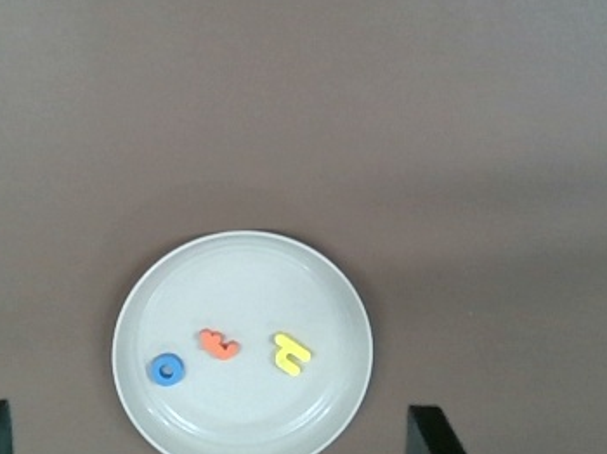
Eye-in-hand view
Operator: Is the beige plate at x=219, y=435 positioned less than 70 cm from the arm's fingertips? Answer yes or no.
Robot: Yes.
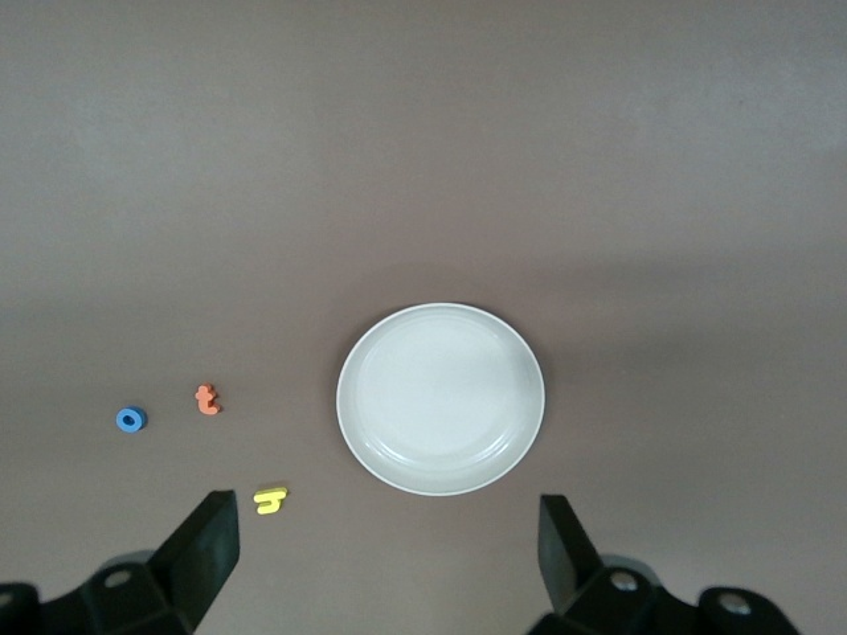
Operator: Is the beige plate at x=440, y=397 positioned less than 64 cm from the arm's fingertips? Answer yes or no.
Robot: Yes.
